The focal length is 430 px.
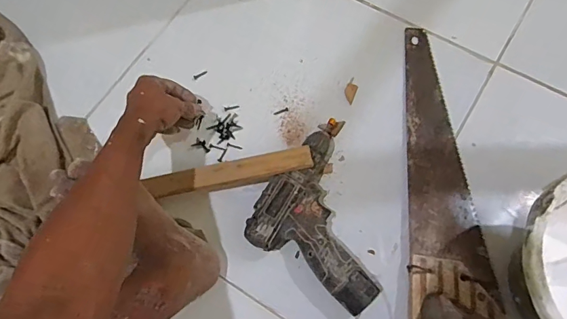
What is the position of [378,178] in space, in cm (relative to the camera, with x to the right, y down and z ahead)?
(13.6, 2.7, 62.3)

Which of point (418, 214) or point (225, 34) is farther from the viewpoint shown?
point (225, 34)

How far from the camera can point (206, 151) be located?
649mm

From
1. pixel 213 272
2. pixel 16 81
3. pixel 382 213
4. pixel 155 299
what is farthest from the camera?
pixel 16 81

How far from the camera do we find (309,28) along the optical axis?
71.9cm

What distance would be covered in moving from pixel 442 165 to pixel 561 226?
0.531 feet

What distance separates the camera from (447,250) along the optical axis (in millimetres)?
574

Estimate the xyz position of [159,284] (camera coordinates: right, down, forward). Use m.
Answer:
(-0.132, 0.134, 0.463)

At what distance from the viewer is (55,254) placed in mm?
349

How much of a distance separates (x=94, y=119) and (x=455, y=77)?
0.568m

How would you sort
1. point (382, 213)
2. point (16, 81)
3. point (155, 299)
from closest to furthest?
1. point (155, 299)
2. point (382, 213)
3. point (16, 81)

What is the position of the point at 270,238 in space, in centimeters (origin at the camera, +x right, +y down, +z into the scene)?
(-1.7, 10.2, 56.0)

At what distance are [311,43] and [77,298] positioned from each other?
0.521 m

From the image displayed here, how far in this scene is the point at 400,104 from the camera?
656mm

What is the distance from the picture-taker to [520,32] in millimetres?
736

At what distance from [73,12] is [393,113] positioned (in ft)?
2.751

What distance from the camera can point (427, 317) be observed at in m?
0.537

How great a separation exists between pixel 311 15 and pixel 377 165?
284 mm

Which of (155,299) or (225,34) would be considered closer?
(155,299)

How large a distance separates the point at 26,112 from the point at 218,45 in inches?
12.11

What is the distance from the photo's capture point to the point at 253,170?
58.9 centimetres

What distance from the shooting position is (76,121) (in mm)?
666

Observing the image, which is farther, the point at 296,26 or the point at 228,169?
the point at 296,26
